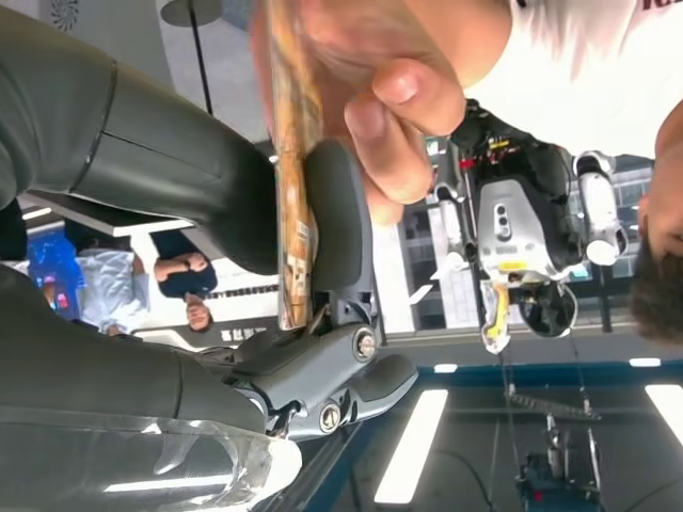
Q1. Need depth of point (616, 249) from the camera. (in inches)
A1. I'd say 57.1 in.

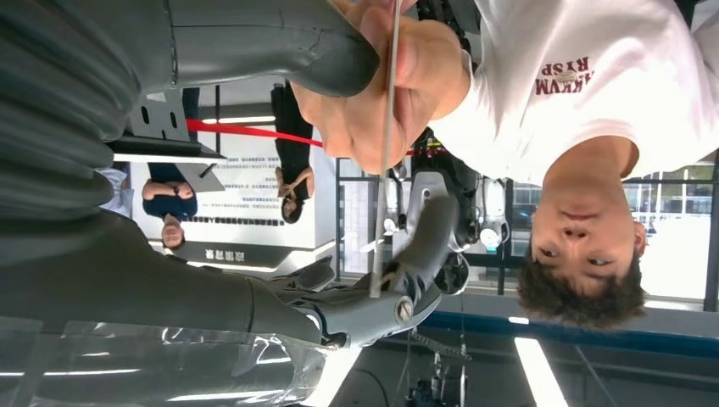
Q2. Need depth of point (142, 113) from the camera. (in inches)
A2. I'd say 36.3 in.

